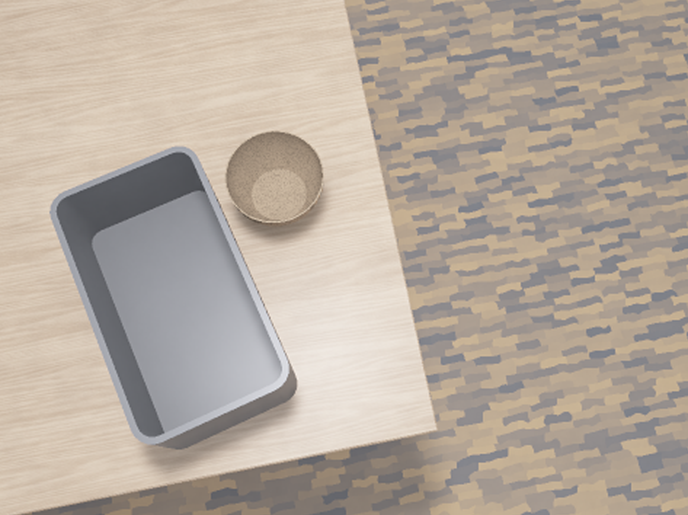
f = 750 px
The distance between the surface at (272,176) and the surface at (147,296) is 24 centimeters.
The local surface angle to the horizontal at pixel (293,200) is 0 degrees.
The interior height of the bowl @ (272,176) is 7 centimeters.
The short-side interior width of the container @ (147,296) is 18 centimeters.
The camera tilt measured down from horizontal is 73 degrees.
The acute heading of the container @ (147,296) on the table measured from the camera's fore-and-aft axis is 23 degrees.
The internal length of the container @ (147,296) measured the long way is 32 centimeters.
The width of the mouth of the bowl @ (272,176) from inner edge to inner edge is 13 centimeters.
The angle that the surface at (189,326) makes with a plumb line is 90 degrees.
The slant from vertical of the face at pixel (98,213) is 0 degrees.
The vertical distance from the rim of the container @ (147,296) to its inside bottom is 13 centimeters.
